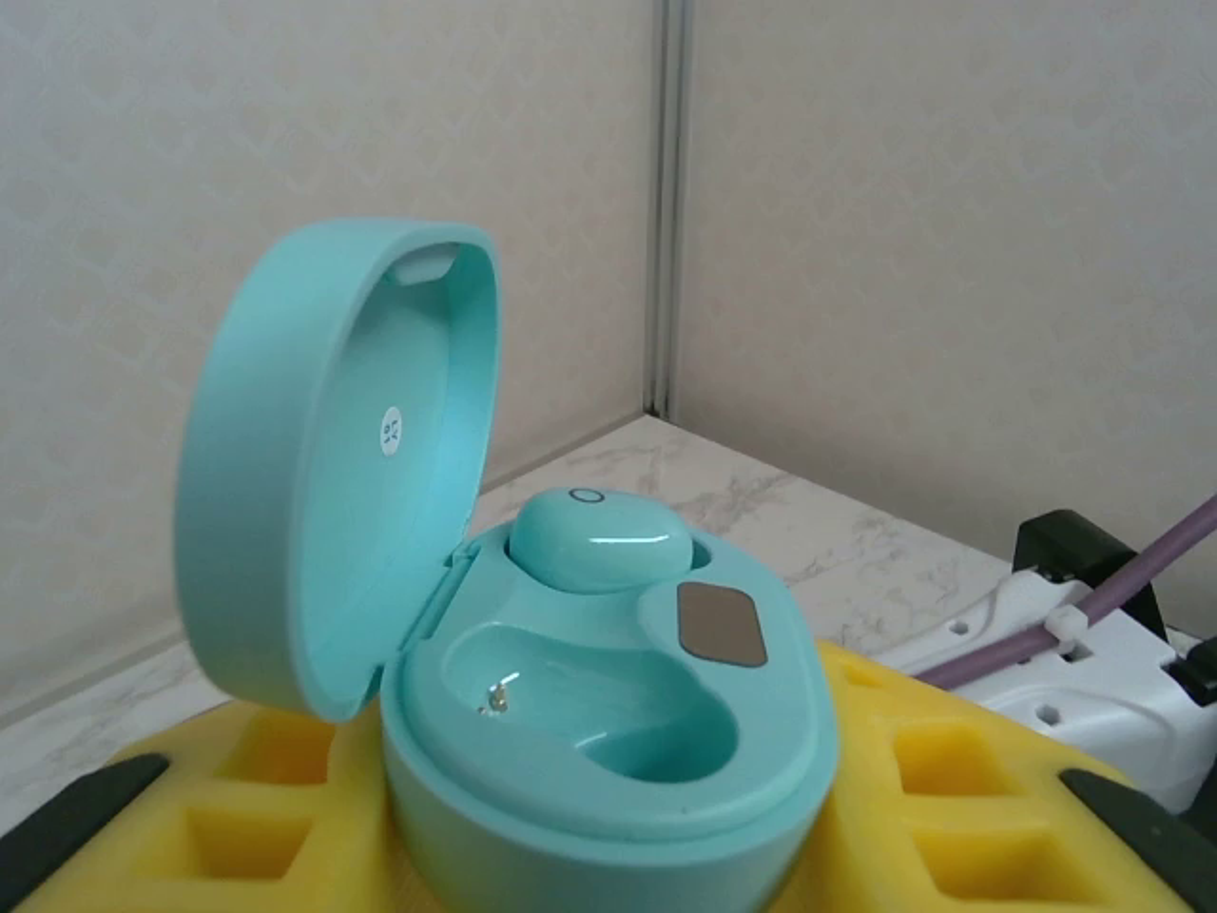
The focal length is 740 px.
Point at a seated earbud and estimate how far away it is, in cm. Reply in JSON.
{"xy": [584, 541], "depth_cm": 7.9}
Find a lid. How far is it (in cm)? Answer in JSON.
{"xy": [345, 407], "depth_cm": 6.8}
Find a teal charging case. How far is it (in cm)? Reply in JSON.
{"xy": [598, 679], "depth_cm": 6.8}
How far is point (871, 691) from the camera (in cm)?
7.0
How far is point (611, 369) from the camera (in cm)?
101.1
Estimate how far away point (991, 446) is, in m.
0.79
